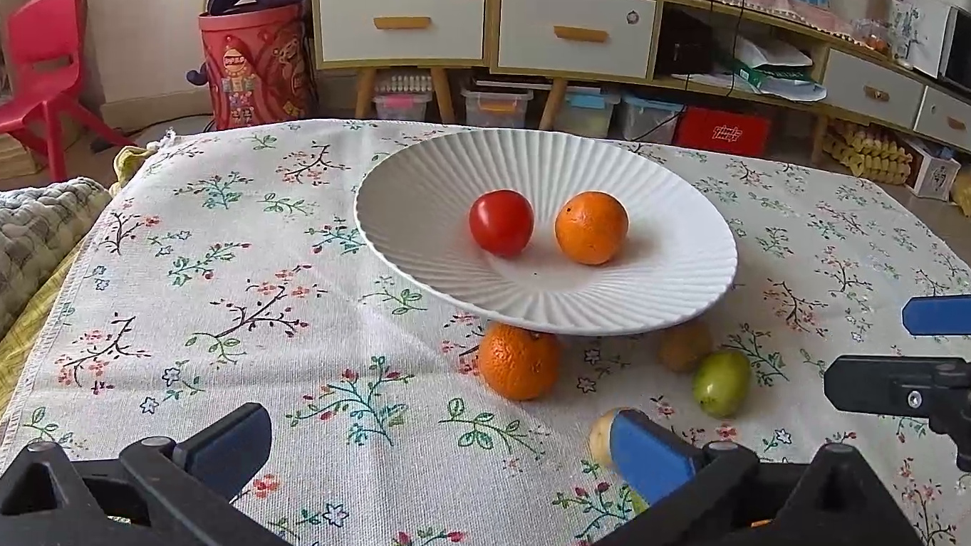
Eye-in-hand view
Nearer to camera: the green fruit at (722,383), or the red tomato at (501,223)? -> The green fruit
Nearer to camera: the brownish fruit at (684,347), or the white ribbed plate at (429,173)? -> The brownish fruit
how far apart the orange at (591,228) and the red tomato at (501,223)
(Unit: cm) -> 5.0 cm
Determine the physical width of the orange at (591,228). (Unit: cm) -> 4.0 cm
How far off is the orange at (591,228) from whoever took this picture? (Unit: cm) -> 27.9 cm
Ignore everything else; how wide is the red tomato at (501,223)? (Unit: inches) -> 1.4 in
